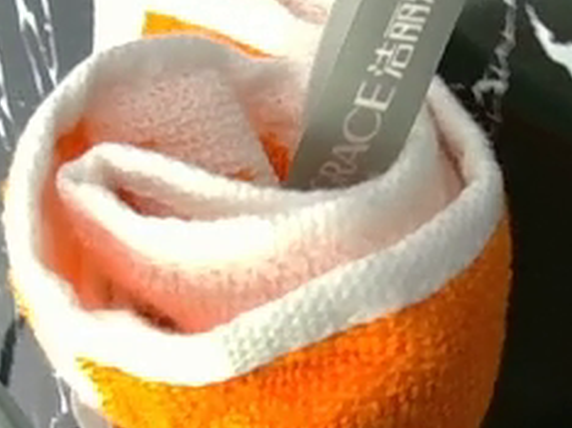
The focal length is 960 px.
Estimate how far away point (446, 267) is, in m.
0.105
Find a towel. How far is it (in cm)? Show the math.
Location: (245, 331)
Edges: (14, 275), (489, 389)
Apparent span = sqrt((489 - 14)**2 + (389 - 275)**2) = 488 px
Real span ~ 5.7 cm
Distance from the camera = focal length * real span / apparent span = 960 * 5.7 / 488 = 11.2 cm
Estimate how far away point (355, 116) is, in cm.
11.6
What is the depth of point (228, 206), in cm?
11.2
